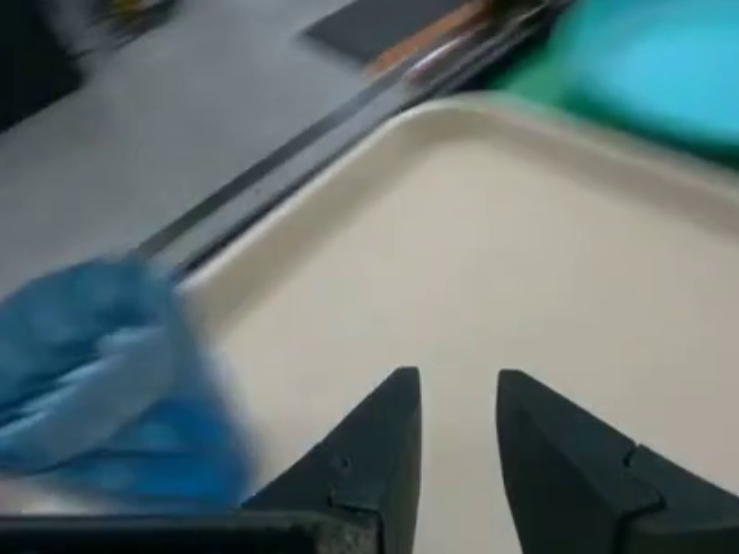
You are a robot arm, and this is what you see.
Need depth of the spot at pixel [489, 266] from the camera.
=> Its depth is about 14.7 inches.
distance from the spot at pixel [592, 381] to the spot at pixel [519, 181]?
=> Best guess: 6.6 inches.
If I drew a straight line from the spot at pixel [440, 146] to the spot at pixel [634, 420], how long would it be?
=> The distance is about 9.8 inches.
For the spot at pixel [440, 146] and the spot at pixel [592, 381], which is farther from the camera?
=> Farther: the spot at pixel [440, 146]
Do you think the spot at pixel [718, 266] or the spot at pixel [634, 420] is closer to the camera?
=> The closer one is the spot at pixel [634, 420].
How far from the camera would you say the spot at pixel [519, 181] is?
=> Estimated at 16.5 inches.
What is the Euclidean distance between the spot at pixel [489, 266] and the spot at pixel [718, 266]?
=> My estimate is 5.3 inches.
